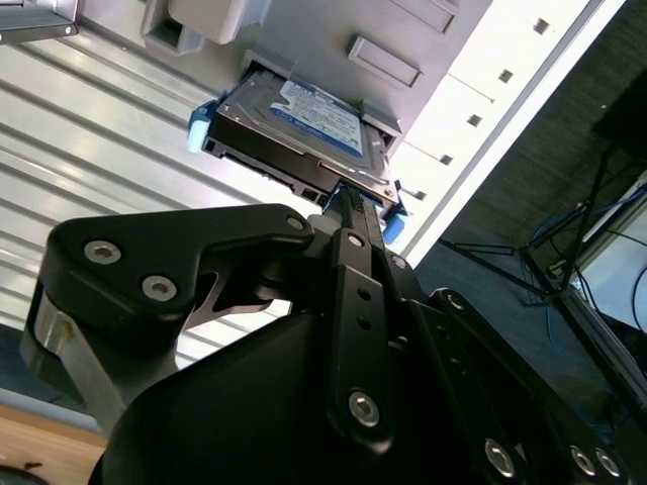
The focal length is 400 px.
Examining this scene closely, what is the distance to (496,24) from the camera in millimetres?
295

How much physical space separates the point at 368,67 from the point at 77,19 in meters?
0.226

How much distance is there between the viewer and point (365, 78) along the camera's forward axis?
30.9 cm

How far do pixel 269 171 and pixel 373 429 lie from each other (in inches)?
6.05

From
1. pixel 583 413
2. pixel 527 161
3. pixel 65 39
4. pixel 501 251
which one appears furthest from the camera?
pixel 583 413

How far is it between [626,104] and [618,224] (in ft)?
1.085

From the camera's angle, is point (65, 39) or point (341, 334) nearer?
point (341, 334)

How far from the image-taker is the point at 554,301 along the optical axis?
1.026 m

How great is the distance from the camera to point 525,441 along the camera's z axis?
0.293 ft

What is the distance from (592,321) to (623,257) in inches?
12.54

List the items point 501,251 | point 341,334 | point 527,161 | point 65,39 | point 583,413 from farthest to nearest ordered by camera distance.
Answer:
point 583,413 → point 501,251 → point 527,161 → point 65,39 → point 341,334

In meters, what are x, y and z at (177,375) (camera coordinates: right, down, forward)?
(-0.024, 0.023, 0.067)

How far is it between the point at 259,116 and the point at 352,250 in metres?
0.111

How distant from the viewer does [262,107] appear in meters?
0.213

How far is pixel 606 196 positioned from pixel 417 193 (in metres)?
1.150

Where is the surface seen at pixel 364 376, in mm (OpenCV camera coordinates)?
(8, 25, 73)

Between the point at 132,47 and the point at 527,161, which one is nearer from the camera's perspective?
the point at 132,47

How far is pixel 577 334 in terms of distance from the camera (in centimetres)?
97.9

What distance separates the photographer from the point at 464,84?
318 millimetres

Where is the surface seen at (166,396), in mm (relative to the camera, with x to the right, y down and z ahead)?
(-24, 24, 61)

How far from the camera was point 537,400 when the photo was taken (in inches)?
3.62

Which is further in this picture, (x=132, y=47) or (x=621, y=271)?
(x=621, y=271)

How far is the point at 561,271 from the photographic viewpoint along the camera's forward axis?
4.285 feet
